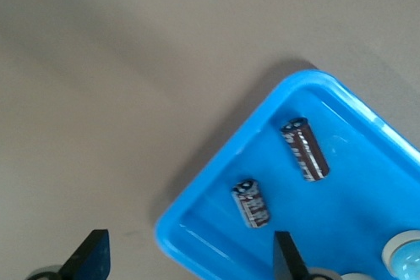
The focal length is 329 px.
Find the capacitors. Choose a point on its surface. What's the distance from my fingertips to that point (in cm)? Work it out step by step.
Where the fingertips would meet: at (190, 252), depth ≈ 16.4 cm
Capacitors: at (251, 204), depth ≈ 34.2 cm
Ahead = object depth - fingertip depth = 34.2 - 16.4 = 17.8 cm
Right of the fingertips ≈ 5.2 cm
Down from the fingertips ≈ 1.7 cm
Total distance = √(ahead² + right² + down²) = √(17.8² + 5.2² + 1.7²) = 18.6 cm
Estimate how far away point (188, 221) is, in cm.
38.8
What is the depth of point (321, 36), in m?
0.312
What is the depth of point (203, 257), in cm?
38.5
